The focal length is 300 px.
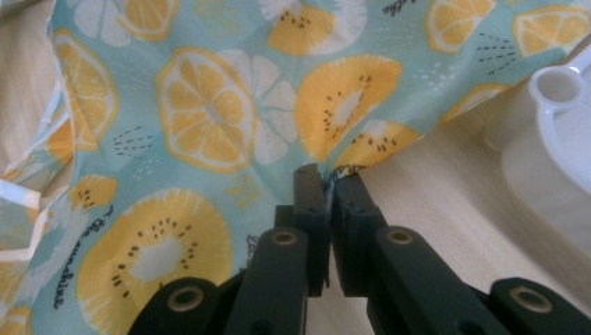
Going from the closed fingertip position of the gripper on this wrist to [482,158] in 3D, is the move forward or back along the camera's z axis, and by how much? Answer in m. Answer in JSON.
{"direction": "forward", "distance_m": 0.023}

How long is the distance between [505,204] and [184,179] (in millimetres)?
133

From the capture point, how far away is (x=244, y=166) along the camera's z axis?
0.116m

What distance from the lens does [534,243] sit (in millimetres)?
123

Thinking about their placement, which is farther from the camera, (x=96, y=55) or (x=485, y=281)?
(x=96, y=55)

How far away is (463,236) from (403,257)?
8.2 cm

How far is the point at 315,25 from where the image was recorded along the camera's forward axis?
11.9 centimetres

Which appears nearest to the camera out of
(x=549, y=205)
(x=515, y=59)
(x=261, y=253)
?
(x=261, y=253)

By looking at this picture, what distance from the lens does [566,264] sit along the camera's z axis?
0.391 ft

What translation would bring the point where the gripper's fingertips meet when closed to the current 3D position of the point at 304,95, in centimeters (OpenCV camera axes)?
(-0.5, -3.4, 0.4)

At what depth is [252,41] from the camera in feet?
0.421

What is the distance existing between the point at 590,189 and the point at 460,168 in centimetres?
4.6

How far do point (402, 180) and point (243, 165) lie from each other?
7.2 cm

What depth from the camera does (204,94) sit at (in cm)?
13.3

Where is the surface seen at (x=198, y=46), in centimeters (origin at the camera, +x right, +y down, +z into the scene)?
(-4.4, -5.4, 13.6)

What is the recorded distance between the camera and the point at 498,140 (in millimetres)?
128

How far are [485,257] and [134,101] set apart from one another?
167mm

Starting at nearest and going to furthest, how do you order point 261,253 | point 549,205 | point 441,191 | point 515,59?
1. point 261,253
2. point 515,59
3. point 549,205
4. point 441,191

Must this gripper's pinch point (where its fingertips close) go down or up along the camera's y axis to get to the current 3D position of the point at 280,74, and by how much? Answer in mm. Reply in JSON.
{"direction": "up", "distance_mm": 44}

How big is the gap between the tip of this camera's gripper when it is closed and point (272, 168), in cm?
1.8

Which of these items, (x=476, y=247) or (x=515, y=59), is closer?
(x=515, y=59)

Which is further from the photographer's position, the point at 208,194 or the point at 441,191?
the point at 441,191

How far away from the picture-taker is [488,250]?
0.124m

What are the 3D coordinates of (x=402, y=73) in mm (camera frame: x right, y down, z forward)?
(35, -30, 98)

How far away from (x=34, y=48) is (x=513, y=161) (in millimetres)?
277

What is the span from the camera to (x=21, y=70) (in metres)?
0.191

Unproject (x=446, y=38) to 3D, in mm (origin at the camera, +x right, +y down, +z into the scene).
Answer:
(49, -41, 96)
